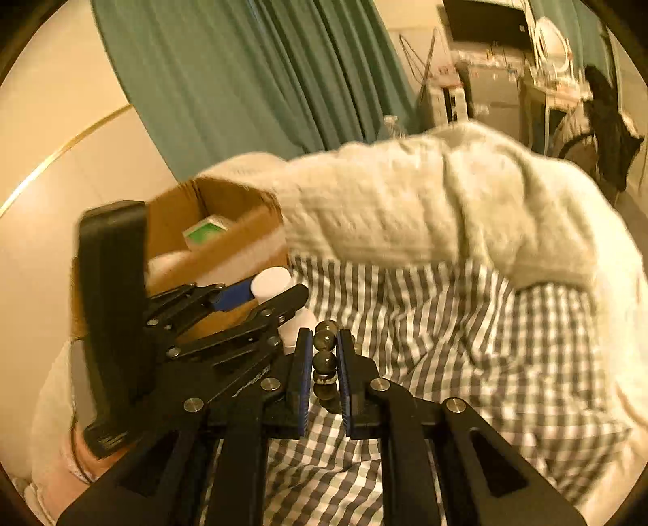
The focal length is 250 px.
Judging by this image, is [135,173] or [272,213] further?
[135,173]

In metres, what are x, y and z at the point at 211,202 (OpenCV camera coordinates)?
(-0.188, -0.117, 0.379)

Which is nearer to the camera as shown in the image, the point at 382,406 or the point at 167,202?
the point at 382,406

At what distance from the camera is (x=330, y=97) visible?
5.645 ft

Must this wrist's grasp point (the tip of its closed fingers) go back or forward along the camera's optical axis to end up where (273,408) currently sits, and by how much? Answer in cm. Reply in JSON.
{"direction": "back", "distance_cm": 6.3}

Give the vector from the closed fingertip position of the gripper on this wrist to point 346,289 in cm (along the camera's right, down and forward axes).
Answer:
(3.2, -1.2, 21.8)

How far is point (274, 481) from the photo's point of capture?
169 mm

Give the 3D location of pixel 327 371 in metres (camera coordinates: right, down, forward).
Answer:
(0.002, 0.044, 0.104)

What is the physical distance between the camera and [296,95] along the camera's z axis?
168.8cm

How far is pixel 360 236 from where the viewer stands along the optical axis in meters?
0.344

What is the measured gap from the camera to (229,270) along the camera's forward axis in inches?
9.61

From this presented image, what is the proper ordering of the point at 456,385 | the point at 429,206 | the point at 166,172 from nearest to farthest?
1. the point at 456,385
2. the point at 429,206
3. the point at 166,172

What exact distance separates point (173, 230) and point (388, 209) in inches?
13.92

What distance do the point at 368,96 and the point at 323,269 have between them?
1957mm

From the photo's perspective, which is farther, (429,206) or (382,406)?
(429,206)

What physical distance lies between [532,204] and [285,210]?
36.3 centimetres

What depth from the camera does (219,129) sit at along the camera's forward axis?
1.060m

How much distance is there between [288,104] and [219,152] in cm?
86.3

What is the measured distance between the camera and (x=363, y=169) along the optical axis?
35.5 cm

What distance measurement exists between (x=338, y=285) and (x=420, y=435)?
0.302 metres

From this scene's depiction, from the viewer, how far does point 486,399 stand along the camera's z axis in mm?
143

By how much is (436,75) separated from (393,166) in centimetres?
174.3

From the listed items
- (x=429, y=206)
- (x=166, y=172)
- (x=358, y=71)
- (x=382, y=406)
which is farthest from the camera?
(x=358, y=71)

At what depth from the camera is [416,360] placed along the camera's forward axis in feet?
0.776

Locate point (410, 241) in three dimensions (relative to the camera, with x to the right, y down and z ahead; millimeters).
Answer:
(114, -39, 311)

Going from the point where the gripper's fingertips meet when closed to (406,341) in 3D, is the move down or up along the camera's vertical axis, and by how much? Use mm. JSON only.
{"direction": "down", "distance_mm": 43}

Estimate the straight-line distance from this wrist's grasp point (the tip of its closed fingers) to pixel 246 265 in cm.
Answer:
16.1
